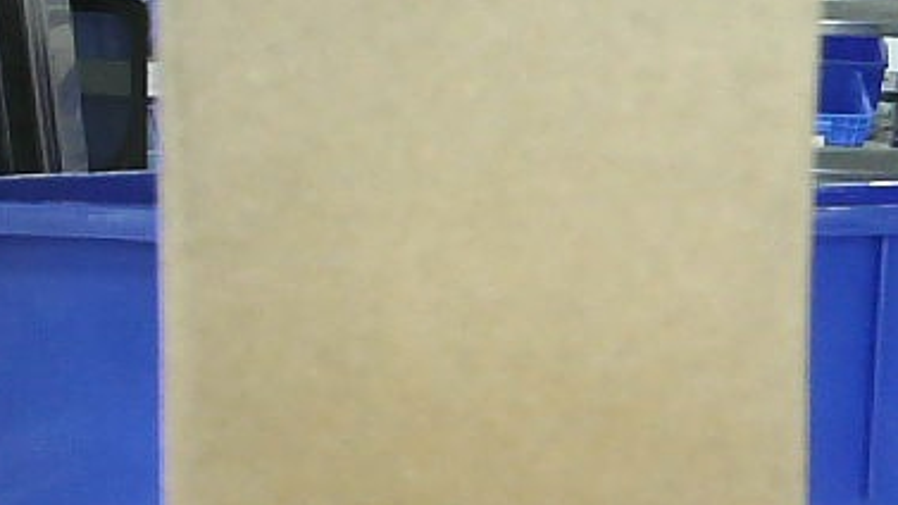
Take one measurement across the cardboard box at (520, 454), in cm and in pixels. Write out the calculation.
Real span ≈ 4.5 cm
Endpoints: (165, 454), (806, 454)
Span in pixels = 806 - 165 = 641 px
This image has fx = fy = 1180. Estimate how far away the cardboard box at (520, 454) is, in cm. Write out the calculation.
Distance = focal length × real span / span in pixels = 1180 × 4.5 / 641 = 8.3 cm
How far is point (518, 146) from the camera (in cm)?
7.9
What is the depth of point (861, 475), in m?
0.64
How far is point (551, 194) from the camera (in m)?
0.08
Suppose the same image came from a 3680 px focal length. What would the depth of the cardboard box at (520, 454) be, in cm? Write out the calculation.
Distance = focal length × real span / span in pixels = 3680 × 4.5 / 641 = 25.8 cm
